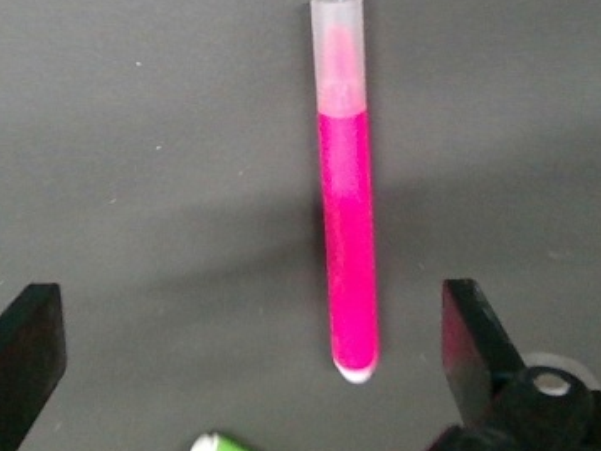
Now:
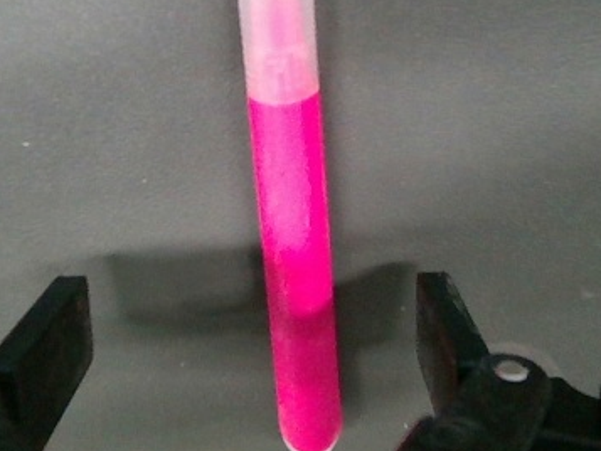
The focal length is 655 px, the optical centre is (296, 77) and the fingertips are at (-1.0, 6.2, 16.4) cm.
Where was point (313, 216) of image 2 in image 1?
[362, 194]
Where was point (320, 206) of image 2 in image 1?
[368, 181]
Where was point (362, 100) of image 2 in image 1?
[402, 106]
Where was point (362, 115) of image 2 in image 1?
[401, 116]
